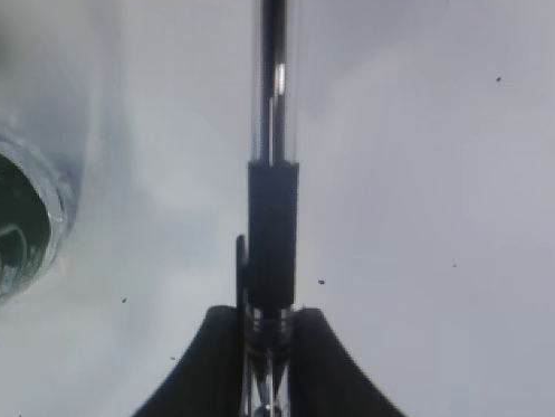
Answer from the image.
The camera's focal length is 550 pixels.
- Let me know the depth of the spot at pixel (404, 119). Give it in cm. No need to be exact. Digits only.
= 22
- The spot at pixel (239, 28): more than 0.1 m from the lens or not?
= Yes
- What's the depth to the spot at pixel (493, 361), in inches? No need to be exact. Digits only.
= 9
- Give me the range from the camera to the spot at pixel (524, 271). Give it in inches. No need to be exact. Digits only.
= 9
